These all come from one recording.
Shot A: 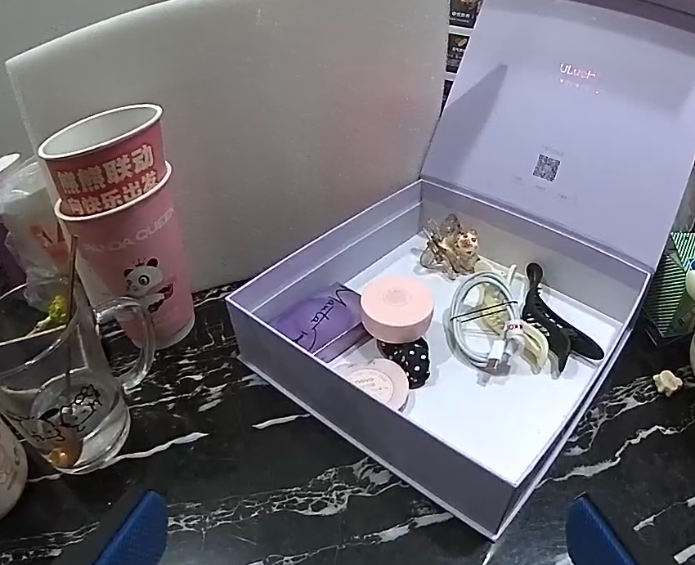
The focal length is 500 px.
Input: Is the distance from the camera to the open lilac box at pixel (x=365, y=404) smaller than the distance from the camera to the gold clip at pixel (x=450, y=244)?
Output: yes
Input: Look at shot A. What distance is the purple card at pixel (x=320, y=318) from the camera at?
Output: It's roughly 365 mm from the lens.
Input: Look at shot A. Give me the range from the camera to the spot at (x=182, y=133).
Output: About 352 mm from the camera.
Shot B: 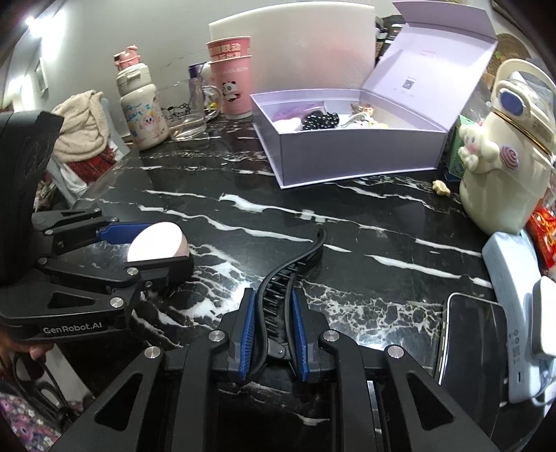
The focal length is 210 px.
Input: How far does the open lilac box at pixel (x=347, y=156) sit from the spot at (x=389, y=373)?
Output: My estimate is 191 mm.
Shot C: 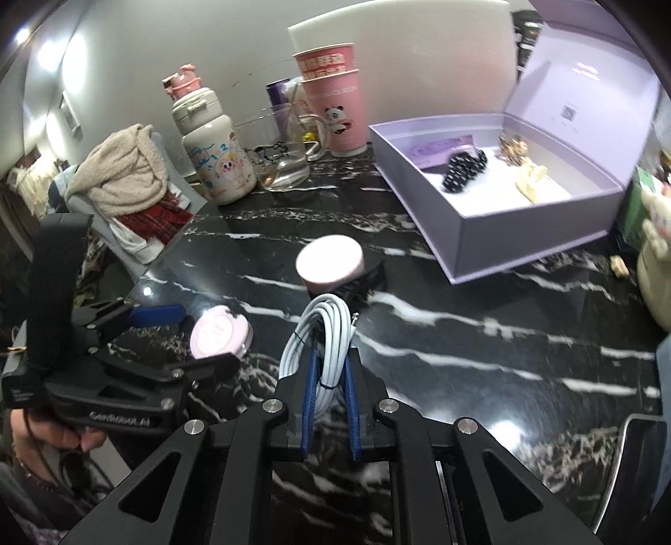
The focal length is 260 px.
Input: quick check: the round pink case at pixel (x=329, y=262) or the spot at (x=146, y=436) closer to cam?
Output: I'd say the spot at (x=146, y=436).
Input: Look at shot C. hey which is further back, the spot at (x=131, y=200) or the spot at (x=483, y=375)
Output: It would be the spot at (x=131, y=200).
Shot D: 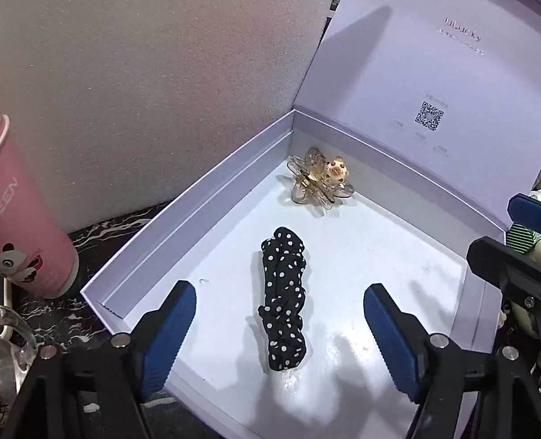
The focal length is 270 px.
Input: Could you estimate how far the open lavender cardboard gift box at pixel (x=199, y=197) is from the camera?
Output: I'd say 182 mm.
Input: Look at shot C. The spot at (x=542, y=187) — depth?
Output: Roughly 211 mm from the viewpoint.
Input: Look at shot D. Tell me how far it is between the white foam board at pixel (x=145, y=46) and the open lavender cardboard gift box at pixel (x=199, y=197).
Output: Around 108 mm.
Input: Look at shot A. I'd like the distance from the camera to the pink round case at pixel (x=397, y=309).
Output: 334 mm from the camera.
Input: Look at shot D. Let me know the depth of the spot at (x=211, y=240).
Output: Around 210 mm.
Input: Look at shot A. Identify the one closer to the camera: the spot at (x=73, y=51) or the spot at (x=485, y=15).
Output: The spot at (x=73, y=51) is closer.
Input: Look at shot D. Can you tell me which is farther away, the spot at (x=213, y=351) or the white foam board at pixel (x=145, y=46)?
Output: The spot at (x=213, y=351) is further.
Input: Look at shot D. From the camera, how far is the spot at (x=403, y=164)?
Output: Close to 199 mm.
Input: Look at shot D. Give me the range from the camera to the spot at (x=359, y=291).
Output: Estimated at 194 mm.
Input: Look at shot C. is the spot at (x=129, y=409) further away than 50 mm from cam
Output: yes
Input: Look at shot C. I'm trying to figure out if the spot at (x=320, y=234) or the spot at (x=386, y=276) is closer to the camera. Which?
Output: I'd say the spot at (x=386, y=276).
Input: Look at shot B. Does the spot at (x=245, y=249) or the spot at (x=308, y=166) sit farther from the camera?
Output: The more distant is the spot at (x=308, y=166).
